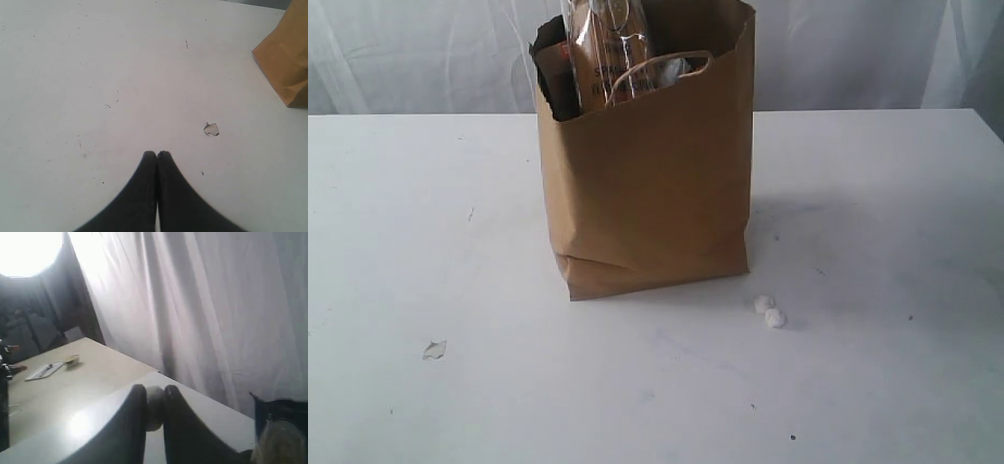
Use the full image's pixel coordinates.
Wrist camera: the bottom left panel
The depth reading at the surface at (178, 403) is 9.8 centimetres.
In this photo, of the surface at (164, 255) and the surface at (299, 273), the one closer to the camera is the surface at (299, 273).
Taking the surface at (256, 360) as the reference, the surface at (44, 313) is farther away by 202.0 centimetres.
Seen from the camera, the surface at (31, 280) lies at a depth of 262.2 centimetres.
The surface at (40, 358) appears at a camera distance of 216.9 centimetres.
